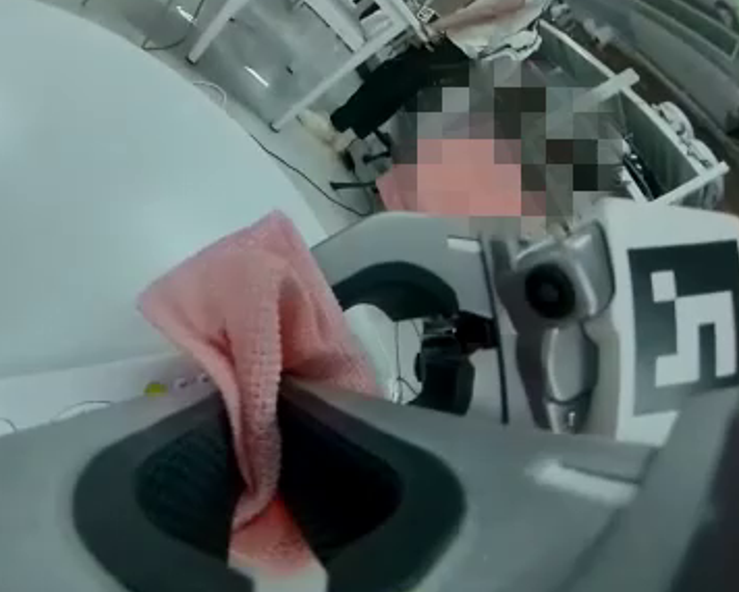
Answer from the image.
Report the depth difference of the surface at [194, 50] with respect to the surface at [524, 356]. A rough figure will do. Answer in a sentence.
In this image, the surface at [194, 50] is behind the surface at [524, 356] by roughly 74 cm.
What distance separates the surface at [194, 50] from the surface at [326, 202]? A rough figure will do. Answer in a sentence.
The real-world distance between the surface at [194, 50] and the surface at [326, 202] is approximately 93 cm.
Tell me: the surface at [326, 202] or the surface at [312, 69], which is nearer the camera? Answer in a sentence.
The nearer to the camera, of the surface at [326, 202] and the surface at [312, 69], is the surface at [326, 202].
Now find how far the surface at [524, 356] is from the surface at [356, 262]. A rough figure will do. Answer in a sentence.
A string stretched from the surface at [356, 262] to the surface at [524, 356] would measure 8 cm.
